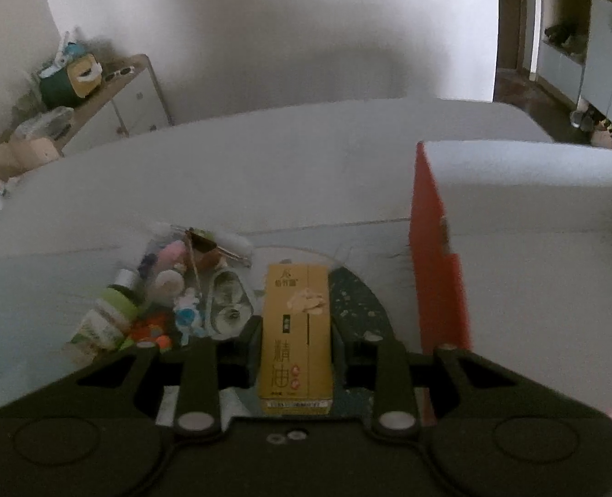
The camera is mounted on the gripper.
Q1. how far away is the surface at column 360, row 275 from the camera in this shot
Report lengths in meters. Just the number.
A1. 0.302

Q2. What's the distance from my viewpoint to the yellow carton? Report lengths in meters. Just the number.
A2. 0.124

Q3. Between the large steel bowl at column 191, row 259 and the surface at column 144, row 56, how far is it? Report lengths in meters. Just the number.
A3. can't see any large steel bowl

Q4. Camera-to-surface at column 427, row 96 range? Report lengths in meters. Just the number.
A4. 1.109

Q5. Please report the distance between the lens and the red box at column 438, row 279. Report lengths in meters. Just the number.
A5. 0.199

